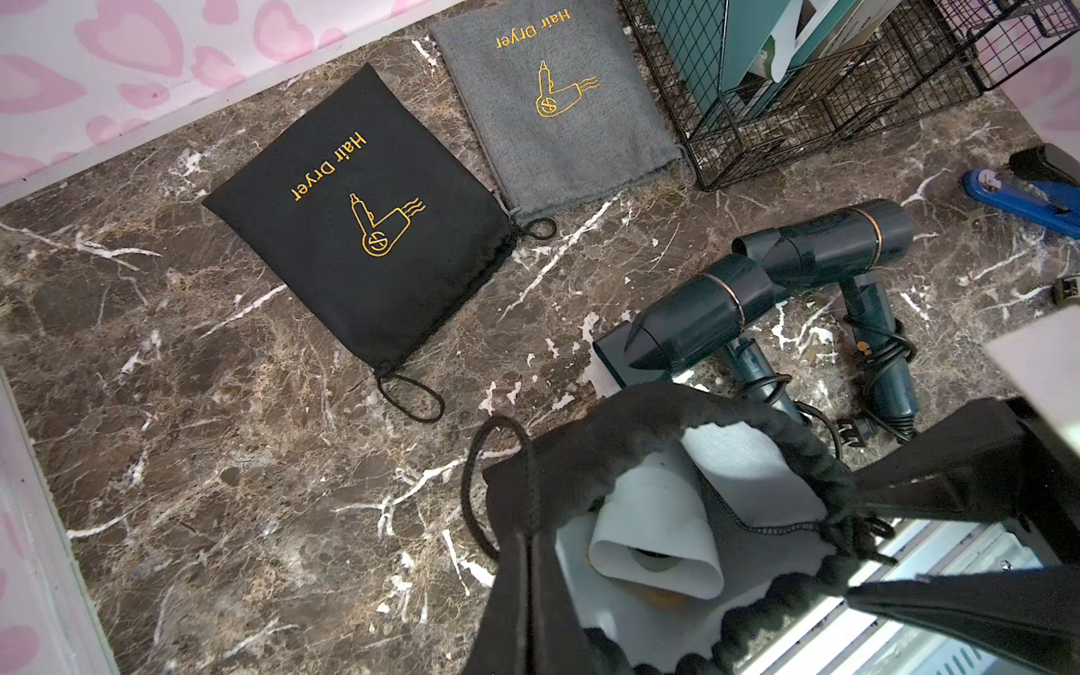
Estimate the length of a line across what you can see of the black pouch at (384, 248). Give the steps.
Actual size ≈ 19.9 cm
Opposite edges: (315, 314), (468, 171)
Size in the image = √((468 - 315)² + (314 - 171)²) = 209 px
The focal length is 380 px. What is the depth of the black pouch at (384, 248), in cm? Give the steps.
Depth = focal length · actual size / size in the image = 380 · 19.9 / 209 = 36.2 cm
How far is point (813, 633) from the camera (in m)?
0.35
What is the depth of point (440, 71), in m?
0.42
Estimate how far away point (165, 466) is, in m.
0.33
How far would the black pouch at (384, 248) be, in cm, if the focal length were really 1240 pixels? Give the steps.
Depth = focal length · actual size / size in the image = 1240 · 19.9 / 209 = 118.1 cm
